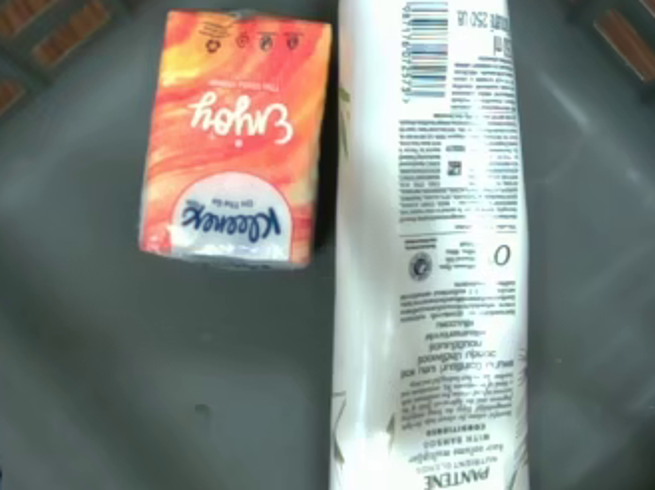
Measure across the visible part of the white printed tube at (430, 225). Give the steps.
Real size: about 5.5 cm
Edges: (337, 225), (524, 225)
Size in pixels = 524 - 337 = 187 px
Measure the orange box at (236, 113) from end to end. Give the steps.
Real size: about 7.4 cm
Edges: (223, 261), (246, 17)
Size in pixels = sqrt((246 - 223)^2 + (261 - 17)^2) = 245 px
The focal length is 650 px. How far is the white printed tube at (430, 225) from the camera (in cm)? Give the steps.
Distance = focal length * real size / size in pixels = 650 * 5.5 / 187 = 19.1 cm
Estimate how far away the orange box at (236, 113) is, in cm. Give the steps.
Distance = focal length * real size / size in pixels = 650 * 7.4 / 245 = 19.6 cm
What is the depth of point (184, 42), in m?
0.20
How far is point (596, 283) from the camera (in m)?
0.22
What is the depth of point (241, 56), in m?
0.19
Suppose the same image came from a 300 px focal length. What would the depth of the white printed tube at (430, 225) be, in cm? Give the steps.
Distance = focal length * real size / size in pixels = 300 * 5.5 / 187 = 8.8 cm
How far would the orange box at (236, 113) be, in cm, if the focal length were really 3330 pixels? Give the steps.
Distance = focal length * real size / size in pixels = 3330 * 7.4 / 245 = 100.6 cm
